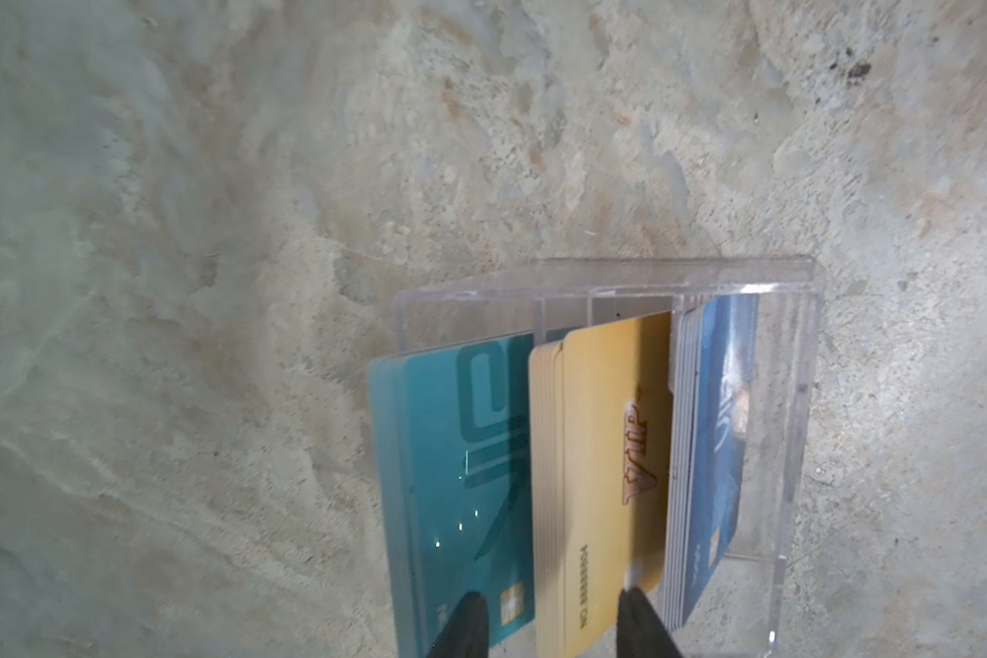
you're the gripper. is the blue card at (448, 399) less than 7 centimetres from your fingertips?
yes
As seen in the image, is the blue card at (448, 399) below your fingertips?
no
